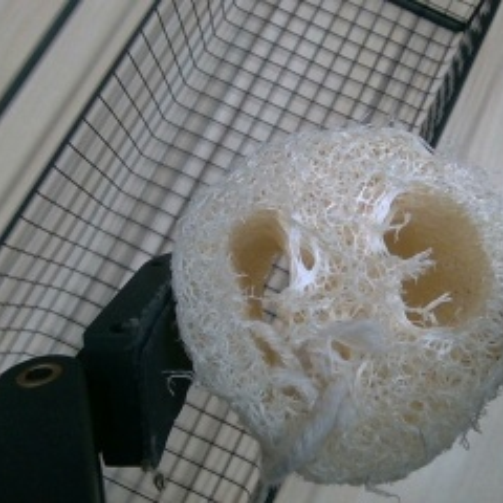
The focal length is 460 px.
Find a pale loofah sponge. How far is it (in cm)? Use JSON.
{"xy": [359, 378], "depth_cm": 6.0}
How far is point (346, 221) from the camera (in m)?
0.07
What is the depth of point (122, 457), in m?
0.07
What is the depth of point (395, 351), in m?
0.06
